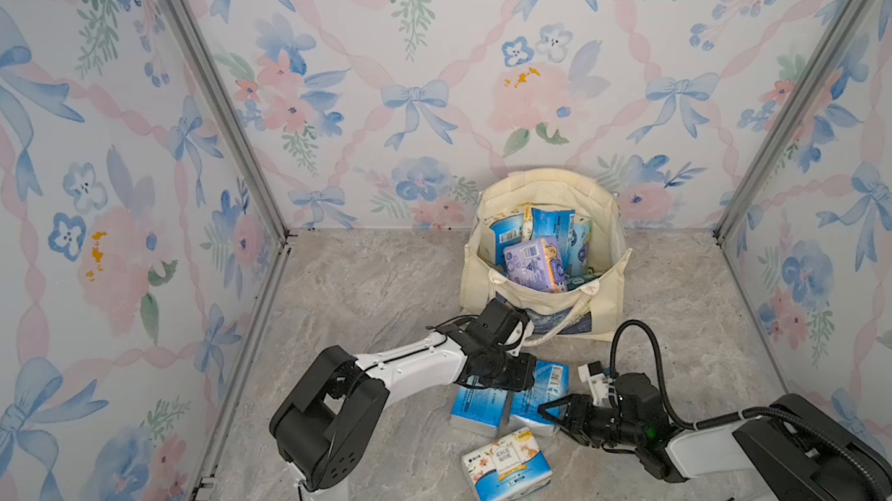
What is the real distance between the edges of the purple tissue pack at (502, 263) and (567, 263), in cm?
12.3
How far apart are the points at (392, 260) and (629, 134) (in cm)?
64.3
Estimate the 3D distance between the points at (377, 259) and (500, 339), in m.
0.538
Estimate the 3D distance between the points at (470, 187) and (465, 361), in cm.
62.4
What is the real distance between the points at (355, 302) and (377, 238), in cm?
21.1
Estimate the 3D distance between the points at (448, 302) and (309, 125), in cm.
50.6
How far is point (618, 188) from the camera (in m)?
1.172
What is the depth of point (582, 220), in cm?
98.0
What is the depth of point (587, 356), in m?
1.009
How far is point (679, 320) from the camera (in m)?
1.065
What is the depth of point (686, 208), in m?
1.225
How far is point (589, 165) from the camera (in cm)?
112.0
